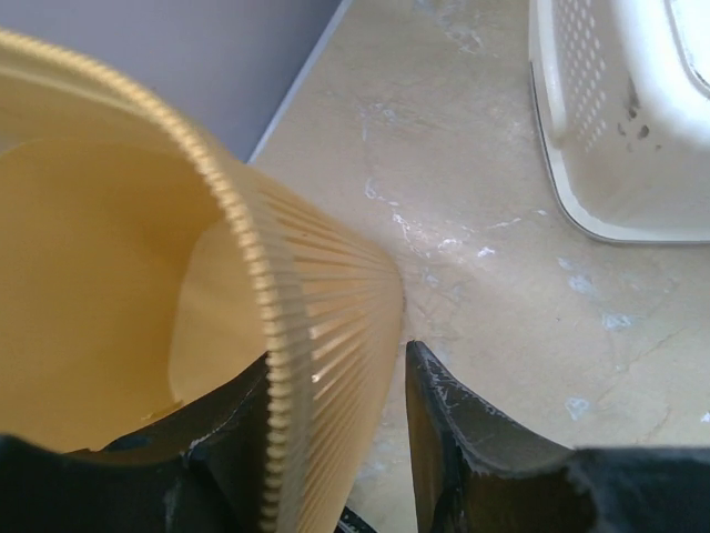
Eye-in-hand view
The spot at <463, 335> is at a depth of 0.373 m.
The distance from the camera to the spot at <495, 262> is 0.368 m.
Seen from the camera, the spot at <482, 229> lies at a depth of 0.373 m.
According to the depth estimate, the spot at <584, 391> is 0.344 m from the camera.
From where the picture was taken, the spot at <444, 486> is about 0.068 m away.
